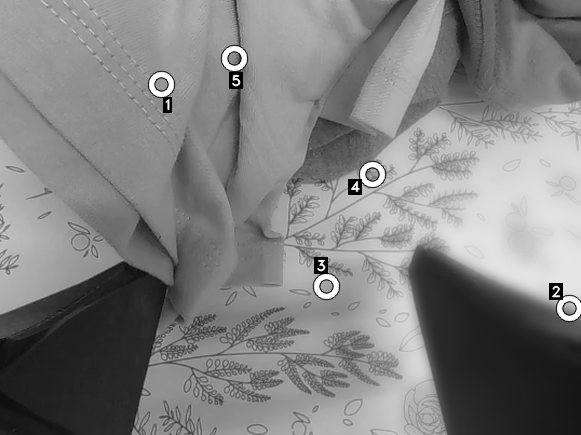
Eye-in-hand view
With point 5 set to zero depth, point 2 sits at 55 millimetres.
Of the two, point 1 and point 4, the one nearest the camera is point 1.
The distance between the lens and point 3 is 185 millimetres.
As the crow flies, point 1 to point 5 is 50 millimetres.
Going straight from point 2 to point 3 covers 111 millimetres.
